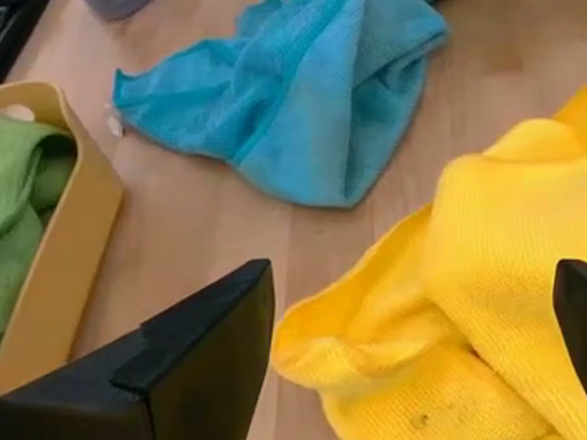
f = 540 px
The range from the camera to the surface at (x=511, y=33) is 32.3 centimetres.
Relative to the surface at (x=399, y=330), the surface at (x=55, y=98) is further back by 10.1 centimetres.
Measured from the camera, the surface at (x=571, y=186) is 20.1 centimetres away.
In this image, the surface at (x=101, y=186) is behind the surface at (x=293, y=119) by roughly 5.7 centimetres.
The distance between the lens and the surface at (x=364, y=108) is 31.0 centimetres.
